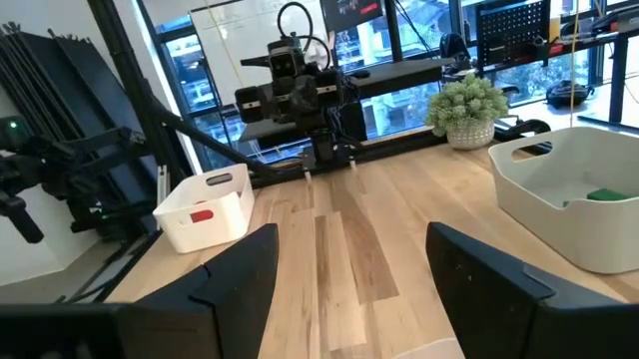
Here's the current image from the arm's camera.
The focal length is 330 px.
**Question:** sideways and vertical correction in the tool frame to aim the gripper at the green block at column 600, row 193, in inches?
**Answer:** To center the green block at column 600, row 193 on the tool axis, the gripper moves 12.7 in right and 3.9 in down.

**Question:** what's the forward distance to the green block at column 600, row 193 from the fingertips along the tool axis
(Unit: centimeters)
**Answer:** Moving straight along its axis, the tool tip reaches the level of the green block at column 600, row 193 after 26.7 cm.

